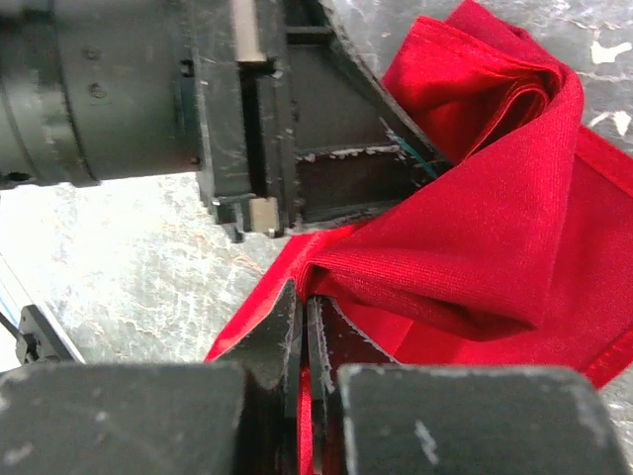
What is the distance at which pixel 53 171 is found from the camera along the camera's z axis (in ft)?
0.386

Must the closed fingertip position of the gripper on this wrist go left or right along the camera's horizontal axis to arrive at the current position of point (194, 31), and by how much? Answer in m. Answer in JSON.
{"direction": "left", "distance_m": 0.026}

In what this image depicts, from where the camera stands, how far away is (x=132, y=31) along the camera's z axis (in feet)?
0.360

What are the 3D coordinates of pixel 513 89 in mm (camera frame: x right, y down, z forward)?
(70, -52, 151)

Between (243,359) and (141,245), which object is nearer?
(243,359)

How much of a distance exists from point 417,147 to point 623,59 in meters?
0.075

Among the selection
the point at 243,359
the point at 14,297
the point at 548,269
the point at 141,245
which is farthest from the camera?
the point at 14,297

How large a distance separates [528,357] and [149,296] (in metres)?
0.261

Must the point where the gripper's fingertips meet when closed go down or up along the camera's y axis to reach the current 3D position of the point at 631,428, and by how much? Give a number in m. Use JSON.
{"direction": "down", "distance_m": 0.051}

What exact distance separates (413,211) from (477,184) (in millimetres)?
21

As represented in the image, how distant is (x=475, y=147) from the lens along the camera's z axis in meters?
0.164

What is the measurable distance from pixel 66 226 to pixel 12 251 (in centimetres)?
14.2

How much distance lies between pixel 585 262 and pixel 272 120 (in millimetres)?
122

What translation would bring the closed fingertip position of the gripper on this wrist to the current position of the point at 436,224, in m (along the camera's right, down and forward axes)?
(0.040, -0.021, -0.018)

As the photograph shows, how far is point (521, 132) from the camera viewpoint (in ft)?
0.431

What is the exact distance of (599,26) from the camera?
0.499ft

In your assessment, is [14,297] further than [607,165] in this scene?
Yes

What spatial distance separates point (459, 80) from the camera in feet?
0.515

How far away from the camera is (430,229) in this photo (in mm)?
132

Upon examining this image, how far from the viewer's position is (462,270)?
0.409 ft

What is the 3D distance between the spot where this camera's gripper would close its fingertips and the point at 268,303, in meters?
0.086

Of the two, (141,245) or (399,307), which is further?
(141,245)

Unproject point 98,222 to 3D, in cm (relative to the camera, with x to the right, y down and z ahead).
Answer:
(-18.7, -1.3, 36.2)

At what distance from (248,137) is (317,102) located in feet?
0.094

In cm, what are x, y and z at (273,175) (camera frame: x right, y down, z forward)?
(-1.3, -1.8, 12.7)

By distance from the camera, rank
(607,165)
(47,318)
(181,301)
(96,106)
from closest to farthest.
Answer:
(96,106)
(607,165)
(181,301)
(47,318)

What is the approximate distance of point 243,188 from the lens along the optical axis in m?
0.114
